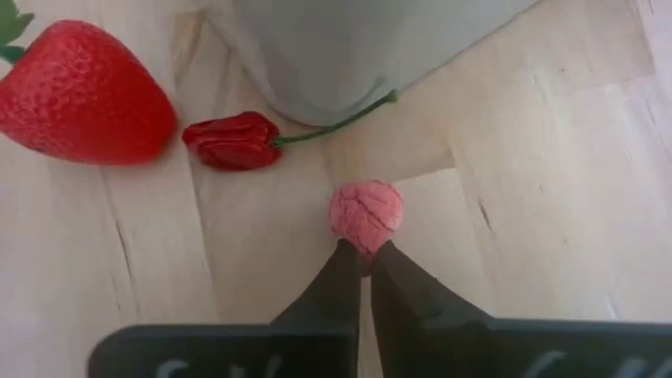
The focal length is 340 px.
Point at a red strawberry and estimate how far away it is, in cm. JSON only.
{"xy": [87, 111], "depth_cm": 9.1}
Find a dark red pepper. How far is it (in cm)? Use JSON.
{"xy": [236, 142], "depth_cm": 10.9}
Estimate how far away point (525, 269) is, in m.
0.122
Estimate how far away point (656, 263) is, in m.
0.126
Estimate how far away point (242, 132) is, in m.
0.110
